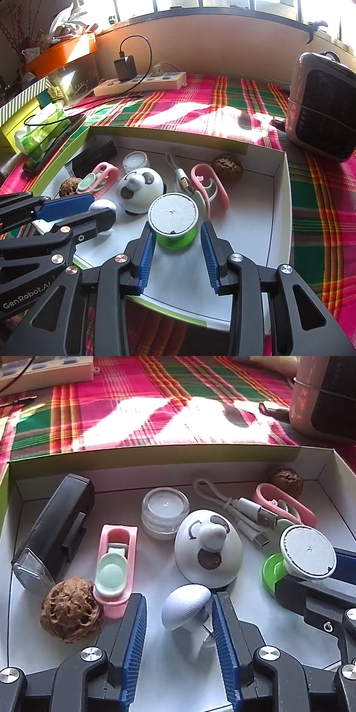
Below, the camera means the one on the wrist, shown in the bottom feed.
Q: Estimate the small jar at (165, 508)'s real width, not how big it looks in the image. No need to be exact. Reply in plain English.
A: A grasp on the small jar at (165, 508) requires a jaw opening of about 25 millimetres.
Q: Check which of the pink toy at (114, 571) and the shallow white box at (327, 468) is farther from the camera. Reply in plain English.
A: In this photo, of the pink toy at (114, 571) and the shallow white box at (327, 468), the more distant one is the shallow white box.
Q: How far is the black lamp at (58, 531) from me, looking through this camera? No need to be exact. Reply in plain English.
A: The z-distance from the camera to the black lamp at (58, 531) is 125 millimetres.
